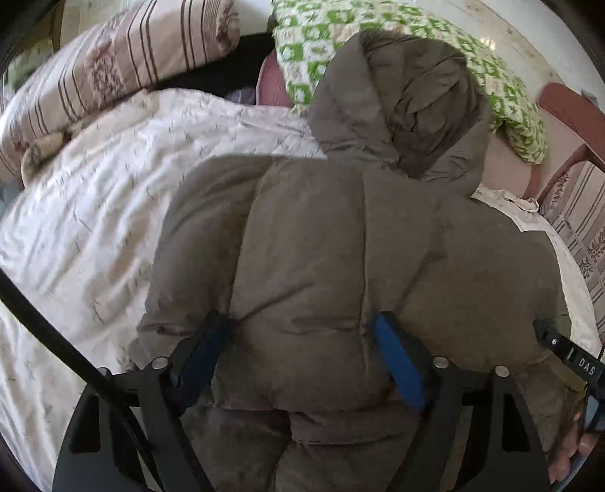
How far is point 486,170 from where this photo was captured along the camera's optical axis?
0.40 meters

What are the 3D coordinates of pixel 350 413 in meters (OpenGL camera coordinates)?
(0.024, -0.078, -0.092)

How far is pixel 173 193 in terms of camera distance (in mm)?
228

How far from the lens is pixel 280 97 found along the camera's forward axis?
0.35 meters

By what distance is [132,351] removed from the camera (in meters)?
0.10

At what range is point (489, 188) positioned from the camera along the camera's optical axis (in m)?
0.42

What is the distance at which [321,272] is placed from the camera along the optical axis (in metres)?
0.11

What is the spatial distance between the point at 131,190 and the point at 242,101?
11.80 inches

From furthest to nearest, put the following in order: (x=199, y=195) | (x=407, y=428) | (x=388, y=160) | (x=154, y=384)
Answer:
(x=388, y=160)
(x=199, y=195)
(x=407, y=428)
(x=154, y=384)

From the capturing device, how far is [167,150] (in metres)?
0.27

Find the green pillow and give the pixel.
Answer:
(503, 87)

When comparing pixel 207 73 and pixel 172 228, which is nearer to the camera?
pixel 172 228

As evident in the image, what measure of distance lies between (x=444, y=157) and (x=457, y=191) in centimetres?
5.4

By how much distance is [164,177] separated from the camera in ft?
0.79

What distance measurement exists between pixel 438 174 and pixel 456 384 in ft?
0.96

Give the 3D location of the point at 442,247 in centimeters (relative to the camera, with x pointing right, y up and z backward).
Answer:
(8.8, 0.3, -12.5)

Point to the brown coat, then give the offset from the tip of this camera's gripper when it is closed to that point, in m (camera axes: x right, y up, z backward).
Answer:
(340, 257), offset (0.020, 0.032, 0.014)

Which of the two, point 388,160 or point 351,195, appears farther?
point 388,160

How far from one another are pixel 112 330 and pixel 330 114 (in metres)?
0.31

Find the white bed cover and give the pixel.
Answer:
(95, 197)
